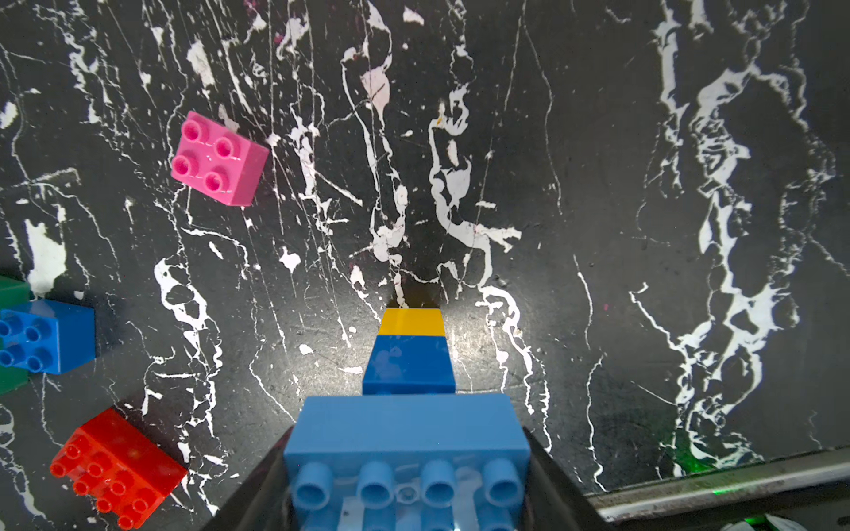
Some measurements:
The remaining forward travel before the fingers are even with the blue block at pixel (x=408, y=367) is 2 cm.
